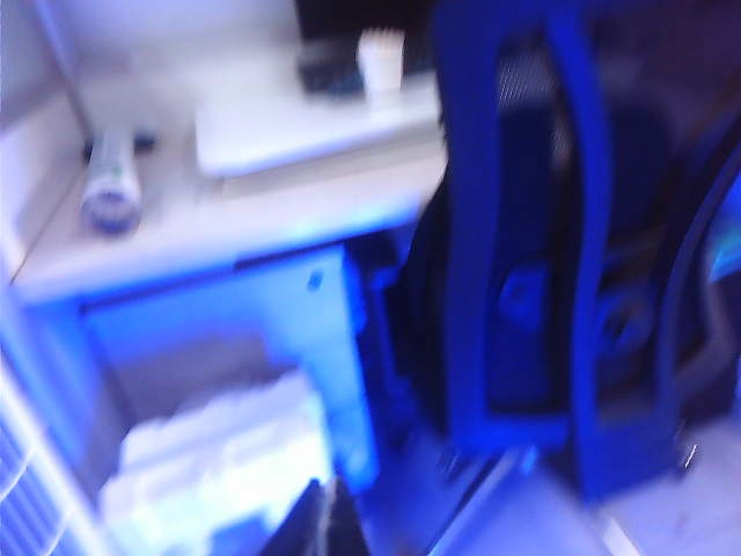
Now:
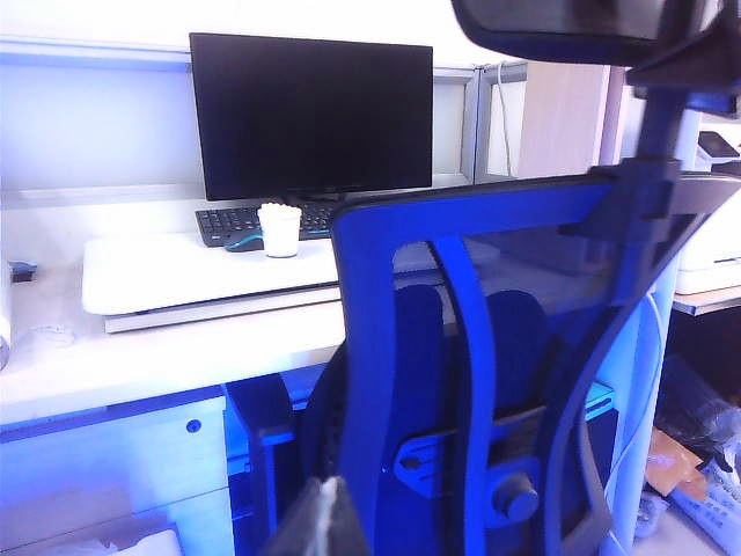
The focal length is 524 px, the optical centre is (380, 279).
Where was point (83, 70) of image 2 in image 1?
out of view
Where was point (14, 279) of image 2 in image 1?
[137, 149]
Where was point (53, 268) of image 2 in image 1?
[170, 137]
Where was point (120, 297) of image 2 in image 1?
[232, 156]
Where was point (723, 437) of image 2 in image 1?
out of view
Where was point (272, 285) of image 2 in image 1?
[379, 136]
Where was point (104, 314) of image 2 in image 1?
[221, 176]
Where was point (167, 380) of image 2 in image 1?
[284, 235]
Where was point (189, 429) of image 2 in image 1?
[311, 284]
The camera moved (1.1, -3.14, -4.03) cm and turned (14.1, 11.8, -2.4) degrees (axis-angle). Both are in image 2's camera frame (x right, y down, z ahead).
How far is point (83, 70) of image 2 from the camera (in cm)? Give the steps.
In image 1: out of view, so can't triangulate
Depth by eye ~ 102.5 cm
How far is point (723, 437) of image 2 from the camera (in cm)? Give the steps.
In image 1: out of view, so can't triangulate
Depth by eye ~ 137.9 cm
